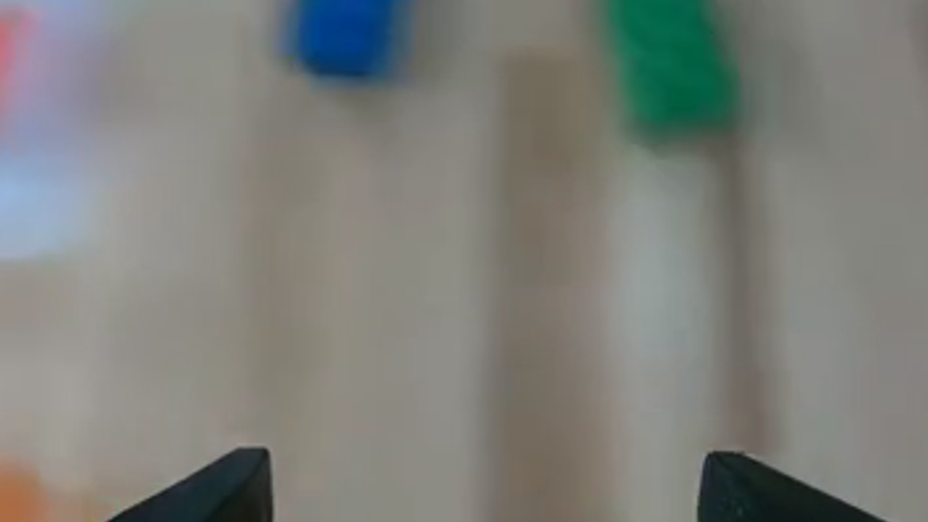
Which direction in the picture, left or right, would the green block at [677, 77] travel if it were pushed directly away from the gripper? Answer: right
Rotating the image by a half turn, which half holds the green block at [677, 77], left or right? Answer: left
